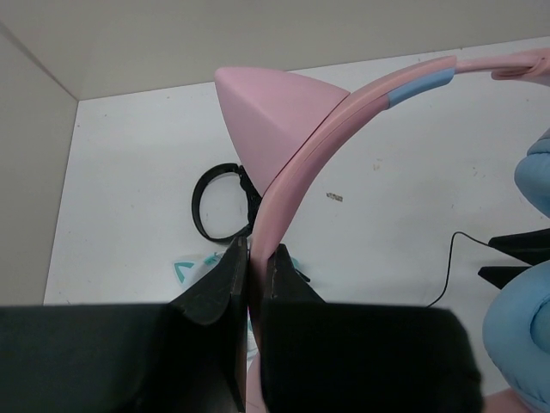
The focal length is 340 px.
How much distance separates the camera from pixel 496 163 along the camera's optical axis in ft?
2.004

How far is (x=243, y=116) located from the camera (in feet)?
0.405

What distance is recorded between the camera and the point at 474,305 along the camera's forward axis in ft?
1.728

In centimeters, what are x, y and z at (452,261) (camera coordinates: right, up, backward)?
(29.3, -8.6, -55.4)

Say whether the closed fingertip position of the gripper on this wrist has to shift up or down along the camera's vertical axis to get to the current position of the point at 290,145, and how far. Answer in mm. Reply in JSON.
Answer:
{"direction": "up", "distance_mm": 38}

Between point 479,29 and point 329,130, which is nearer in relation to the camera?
point 329,130

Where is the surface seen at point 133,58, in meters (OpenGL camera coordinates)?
(-0.283, 0.303, -0.671)

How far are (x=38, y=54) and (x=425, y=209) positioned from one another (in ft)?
2.574

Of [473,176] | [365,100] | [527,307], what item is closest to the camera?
[365,100]

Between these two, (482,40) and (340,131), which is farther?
(482,40)

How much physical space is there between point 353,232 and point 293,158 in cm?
49.5

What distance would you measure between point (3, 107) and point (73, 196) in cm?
19.1

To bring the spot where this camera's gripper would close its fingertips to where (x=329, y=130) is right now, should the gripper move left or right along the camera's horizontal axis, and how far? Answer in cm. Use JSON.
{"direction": "right", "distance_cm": 2.4}

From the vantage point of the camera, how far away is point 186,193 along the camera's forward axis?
0.653 meters

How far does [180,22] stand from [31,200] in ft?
1.373

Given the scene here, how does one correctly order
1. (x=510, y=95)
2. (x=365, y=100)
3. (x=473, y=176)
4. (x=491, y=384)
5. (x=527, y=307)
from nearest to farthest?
(x=365, y=100)
(x=527, y=307)
(x=491, y=384)
(x=473, y=176)
(x=510, y=95)

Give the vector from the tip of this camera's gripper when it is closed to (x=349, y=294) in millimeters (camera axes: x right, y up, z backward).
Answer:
(128, -123, -404)

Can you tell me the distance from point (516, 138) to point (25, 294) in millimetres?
917

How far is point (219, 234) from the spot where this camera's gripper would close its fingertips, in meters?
0.474

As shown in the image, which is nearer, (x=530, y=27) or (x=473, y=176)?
(x=473, y=176)

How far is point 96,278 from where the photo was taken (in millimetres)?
607

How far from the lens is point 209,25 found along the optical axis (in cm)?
61.4

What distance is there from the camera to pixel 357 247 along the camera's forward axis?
0.580 meters

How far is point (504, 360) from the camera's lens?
0.508 feet

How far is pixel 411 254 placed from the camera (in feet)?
1.857

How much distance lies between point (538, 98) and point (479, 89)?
107 millimetres

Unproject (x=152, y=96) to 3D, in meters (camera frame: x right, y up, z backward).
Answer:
(-0.274, 0.252, -0.751)
